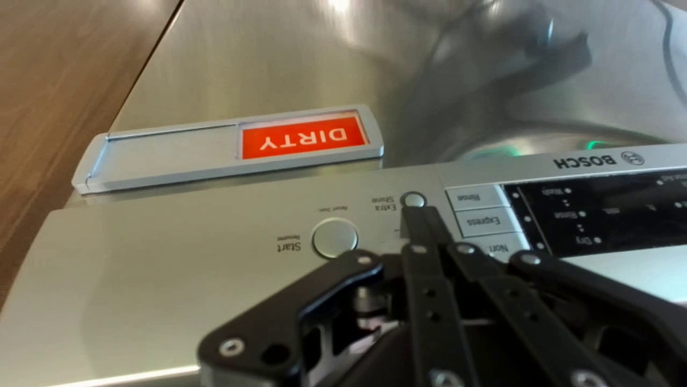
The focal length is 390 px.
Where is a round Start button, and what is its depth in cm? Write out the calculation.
Pixel: (335, 237)
Endpoints: (312, 247), (355, 226)
Apparent span = √((355 − 312)² + (247 − 226)²) = 48 px
Physical span ≈ 2.3 cm
Depth = focal length × physical span / apparent span = 390 × 2.3 / 48 = 18.7 cm
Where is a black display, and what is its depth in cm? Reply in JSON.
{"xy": [612, 212], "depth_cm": 19.6}
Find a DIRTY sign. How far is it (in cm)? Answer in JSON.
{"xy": [306, 134], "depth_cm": 25.0}
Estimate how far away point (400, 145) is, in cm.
25.9
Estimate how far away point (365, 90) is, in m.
0.318
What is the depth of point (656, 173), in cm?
21.4
